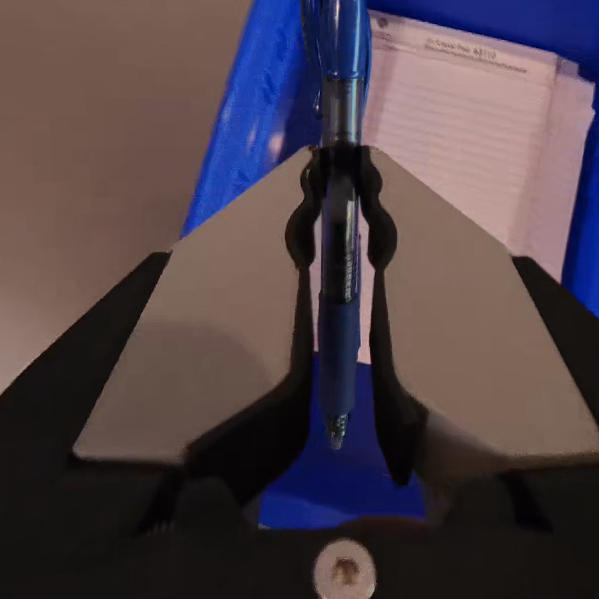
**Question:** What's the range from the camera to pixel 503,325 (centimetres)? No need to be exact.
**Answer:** approximately 8 cm

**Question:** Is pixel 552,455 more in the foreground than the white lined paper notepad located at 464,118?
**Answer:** yes

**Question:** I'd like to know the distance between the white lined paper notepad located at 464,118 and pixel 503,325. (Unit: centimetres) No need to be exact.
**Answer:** approximately 25 cm

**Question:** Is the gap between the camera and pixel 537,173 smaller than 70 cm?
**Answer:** yes

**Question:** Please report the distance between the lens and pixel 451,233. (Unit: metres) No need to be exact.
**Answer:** approximately 0.10 m

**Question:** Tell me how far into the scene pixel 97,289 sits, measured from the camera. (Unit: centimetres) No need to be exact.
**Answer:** approximately 32 cm

